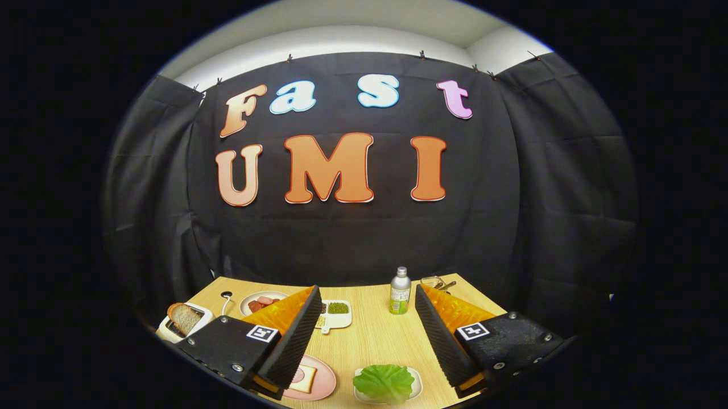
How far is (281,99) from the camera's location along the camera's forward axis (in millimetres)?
634

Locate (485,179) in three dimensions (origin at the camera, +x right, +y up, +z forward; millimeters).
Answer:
(530, 169, 713)

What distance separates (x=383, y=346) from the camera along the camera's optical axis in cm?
34.0

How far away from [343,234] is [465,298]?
554 mm

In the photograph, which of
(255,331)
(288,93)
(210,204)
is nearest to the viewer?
(255,331)

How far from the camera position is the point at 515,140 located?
666mm

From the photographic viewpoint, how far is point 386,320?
458mm

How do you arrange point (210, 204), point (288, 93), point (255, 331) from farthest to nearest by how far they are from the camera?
point (210, 204) → point (288, 93) → point (255, 331)

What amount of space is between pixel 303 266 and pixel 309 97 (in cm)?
86.0

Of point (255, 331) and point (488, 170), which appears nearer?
point (255, 331)

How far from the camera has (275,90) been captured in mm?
623

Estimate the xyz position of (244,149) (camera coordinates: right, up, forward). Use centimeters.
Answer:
(-57.0, 33.2, 66.7)

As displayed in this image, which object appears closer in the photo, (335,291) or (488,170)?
(335,291)

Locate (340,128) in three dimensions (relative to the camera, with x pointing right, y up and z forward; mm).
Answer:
(-110, 384, 665)

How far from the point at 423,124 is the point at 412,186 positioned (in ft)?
1.023

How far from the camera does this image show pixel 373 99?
0.644 metres

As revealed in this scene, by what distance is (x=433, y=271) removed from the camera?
78.0 centimetres

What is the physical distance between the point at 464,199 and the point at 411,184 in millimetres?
253

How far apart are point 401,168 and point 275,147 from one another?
532 mm

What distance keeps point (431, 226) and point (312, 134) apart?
656 mm

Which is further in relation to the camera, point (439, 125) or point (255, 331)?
point (439, 125)

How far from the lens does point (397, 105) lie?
25.69 inches

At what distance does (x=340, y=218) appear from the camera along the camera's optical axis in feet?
2.414
